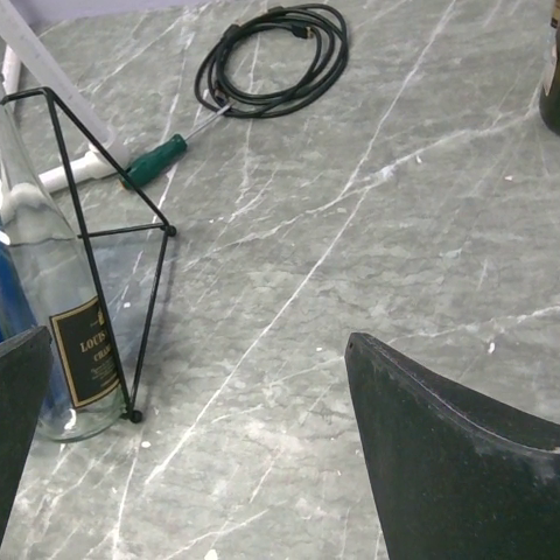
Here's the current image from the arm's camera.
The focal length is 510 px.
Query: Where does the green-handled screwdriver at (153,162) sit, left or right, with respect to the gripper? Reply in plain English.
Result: My answer: left.
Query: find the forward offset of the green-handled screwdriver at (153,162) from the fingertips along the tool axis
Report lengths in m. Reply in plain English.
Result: Something like 0.382 meters.
